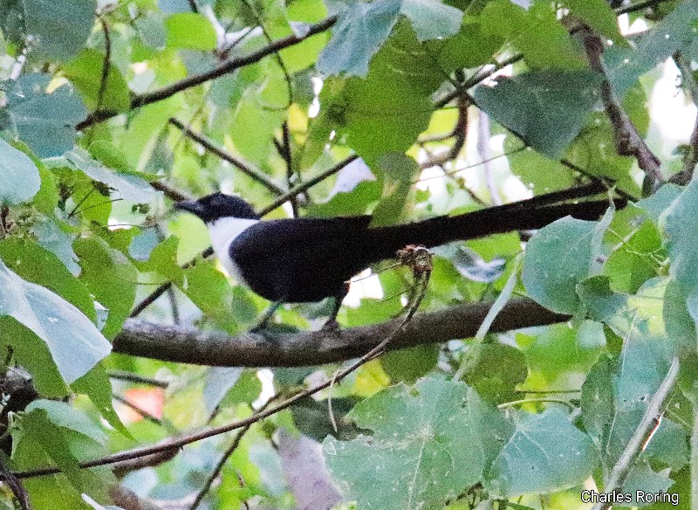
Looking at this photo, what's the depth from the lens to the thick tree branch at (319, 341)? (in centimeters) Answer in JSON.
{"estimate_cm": 91.5}
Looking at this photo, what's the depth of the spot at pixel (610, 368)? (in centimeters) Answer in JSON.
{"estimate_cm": 69.6}
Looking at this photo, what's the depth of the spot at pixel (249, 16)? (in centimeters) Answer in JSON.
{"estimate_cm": 100.6}
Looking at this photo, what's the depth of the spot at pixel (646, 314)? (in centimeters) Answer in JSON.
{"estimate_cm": 68.5}
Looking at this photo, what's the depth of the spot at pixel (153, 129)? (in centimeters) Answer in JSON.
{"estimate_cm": 110.1}
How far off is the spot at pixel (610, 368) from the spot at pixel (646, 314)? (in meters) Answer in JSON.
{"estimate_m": 0.035}
